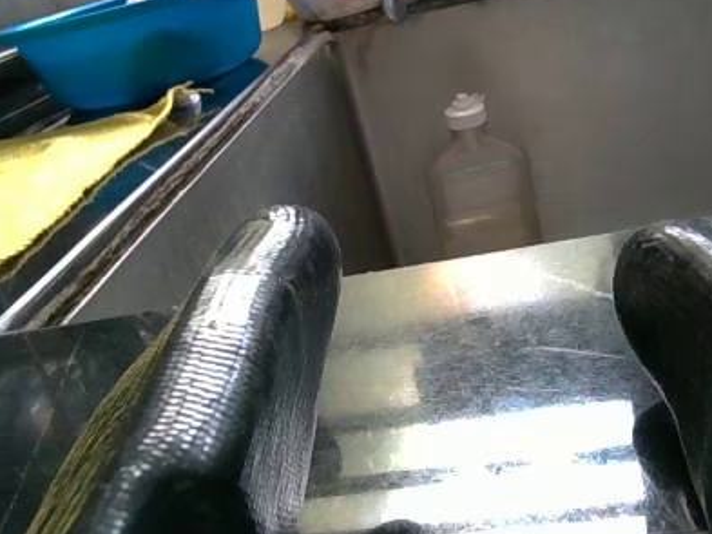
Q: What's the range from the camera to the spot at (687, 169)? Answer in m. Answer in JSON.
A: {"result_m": 0.558}
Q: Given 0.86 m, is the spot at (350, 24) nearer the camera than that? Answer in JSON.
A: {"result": true}
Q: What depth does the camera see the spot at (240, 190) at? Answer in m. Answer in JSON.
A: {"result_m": 0.344}
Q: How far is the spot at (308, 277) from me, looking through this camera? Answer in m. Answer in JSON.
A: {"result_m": 0.092}
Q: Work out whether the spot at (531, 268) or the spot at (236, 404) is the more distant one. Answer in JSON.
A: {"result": "spot at (531, 268)"}
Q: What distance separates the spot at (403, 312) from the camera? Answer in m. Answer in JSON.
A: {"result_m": 0.144}
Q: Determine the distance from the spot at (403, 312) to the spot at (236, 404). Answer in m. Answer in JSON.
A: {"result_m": 0.083}
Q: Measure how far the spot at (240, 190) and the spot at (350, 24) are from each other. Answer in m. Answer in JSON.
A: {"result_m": 0.256}
